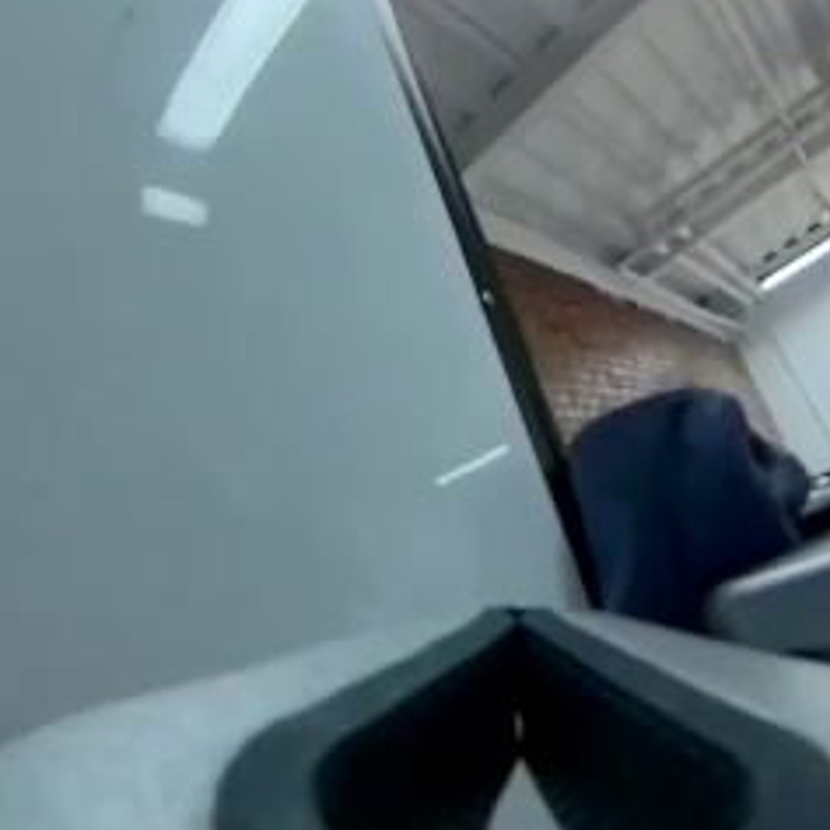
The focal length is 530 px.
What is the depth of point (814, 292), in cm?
403.3
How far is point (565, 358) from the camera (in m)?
2.253
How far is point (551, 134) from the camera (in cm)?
228.7
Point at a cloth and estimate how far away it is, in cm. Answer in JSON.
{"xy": [681, 499], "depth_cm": 15.9}
